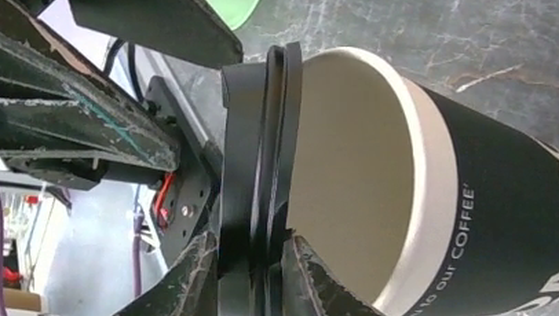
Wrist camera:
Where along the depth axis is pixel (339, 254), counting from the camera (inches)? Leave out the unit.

6.9

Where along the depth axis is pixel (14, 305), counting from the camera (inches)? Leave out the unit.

31.9

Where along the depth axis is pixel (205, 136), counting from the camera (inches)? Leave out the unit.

19.6

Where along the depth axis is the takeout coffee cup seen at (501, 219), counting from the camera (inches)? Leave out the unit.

6.5

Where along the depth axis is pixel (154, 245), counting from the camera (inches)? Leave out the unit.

21.6

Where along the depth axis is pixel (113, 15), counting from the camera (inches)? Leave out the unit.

9.2

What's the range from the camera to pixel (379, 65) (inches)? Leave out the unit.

6.6

